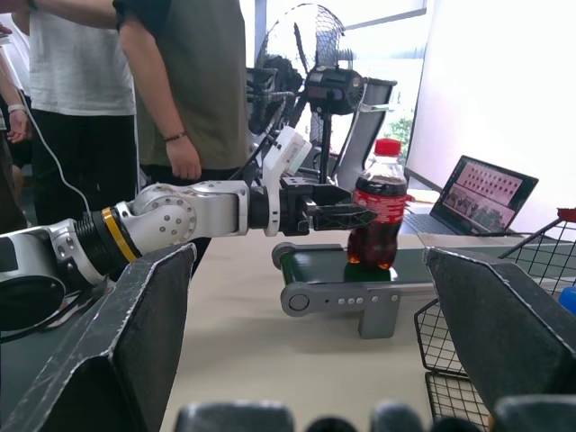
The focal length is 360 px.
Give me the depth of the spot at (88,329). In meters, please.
Estimated at 0.061 meters.
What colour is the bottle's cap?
Red
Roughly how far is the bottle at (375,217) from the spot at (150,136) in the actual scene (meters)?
They're about 0.731 meters apart.
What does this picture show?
A robot arm reaches toward a bottle of dark drink on a small conveyor belt on a table, with people, a fan and a laptop behind it.
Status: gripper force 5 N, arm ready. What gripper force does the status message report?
5 N
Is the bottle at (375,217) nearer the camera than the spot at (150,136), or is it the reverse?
The bottle at (375,217) sits closer.
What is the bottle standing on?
A small conveyor belt
